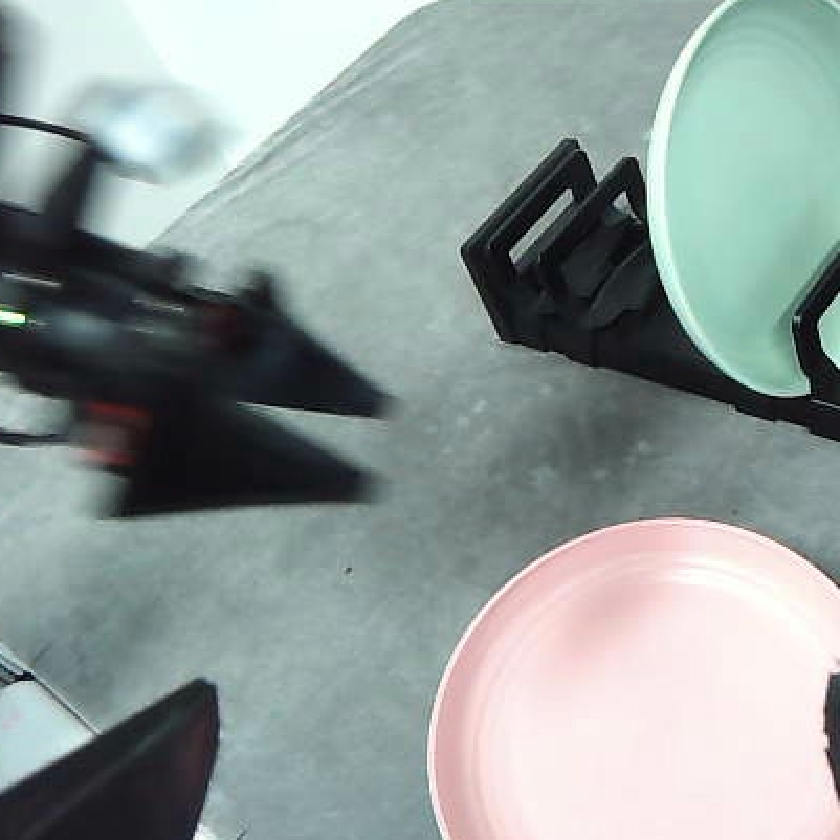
Question: If one sentence says the green plate @ <778, 143> is not left of centre and another says the green plate @ <778, 143> is not right of centre, which sentence is wrong, the second or the first?
Answer: The second.

Question: Suppose the green plate @ <778, 143> gets nudged to the right in the picture; would it end up more centred?
Answer: No.

